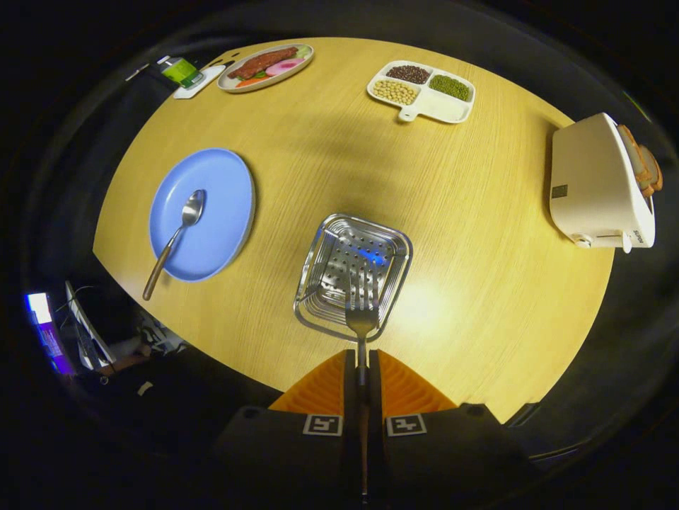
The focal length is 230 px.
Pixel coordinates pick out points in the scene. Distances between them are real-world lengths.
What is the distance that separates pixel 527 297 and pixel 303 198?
34.8 centimetres

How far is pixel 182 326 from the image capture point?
32.2 cm

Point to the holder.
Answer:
[353,273]

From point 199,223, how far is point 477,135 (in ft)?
1.436

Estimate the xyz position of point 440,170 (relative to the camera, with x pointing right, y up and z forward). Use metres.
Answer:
(0.128, 0.129, 0.264)

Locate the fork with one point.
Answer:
(361, 315)

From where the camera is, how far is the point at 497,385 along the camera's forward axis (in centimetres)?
24.7

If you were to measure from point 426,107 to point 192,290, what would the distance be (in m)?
0.474

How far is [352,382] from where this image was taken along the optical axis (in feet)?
0.316

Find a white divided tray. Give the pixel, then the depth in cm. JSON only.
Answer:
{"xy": [433, 105], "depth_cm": 25.3}

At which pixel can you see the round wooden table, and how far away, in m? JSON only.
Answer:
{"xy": [486, 212], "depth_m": 0.255}

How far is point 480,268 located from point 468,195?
0.109 metres

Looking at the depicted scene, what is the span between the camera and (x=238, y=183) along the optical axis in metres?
0.287

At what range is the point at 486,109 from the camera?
0.251 m

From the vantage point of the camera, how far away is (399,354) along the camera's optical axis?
0.890 feet

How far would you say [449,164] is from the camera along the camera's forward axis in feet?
0.861

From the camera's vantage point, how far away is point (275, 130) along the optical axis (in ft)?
0.975

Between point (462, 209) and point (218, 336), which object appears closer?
point (462, 209)

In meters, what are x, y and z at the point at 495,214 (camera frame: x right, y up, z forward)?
(0.204, 0.065, 0.253)

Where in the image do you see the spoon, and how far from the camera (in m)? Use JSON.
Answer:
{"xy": [175, 237], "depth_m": 0.305}

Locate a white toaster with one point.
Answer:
(596, 188)

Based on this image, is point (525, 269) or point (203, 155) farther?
point (203, 155)
